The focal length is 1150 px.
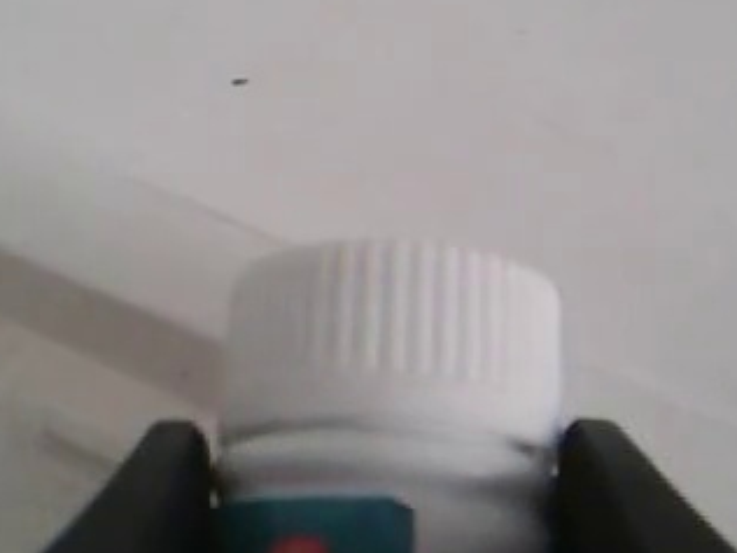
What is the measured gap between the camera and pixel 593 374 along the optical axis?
14.5cm

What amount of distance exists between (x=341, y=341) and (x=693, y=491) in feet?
0.17

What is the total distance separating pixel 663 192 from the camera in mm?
166

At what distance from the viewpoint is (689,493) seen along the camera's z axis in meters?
0.14

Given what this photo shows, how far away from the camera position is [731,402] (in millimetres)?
143

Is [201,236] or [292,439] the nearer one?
[292,439]

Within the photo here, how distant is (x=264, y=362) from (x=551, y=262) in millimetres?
61

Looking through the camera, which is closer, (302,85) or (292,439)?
(292,439)

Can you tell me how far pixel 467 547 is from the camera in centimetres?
9.9

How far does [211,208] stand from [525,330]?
0.06m

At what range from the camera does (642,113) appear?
17.7 centimetres

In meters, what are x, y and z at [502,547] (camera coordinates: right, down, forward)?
(0.012, 0.023, 0.101)

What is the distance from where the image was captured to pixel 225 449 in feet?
0.36

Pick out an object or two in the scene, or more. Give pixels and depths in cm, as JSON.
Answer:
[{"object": "bottle", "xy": [390, 551], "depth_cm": 9.7}]

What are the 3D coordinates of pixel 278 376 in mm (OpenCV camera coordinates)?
(-8, 9, 107)

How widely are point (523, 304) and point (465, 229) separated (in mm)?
50

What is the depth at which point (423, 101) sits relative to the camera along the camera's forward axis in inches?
6.94

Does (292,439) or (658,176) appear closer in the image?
(292,439)
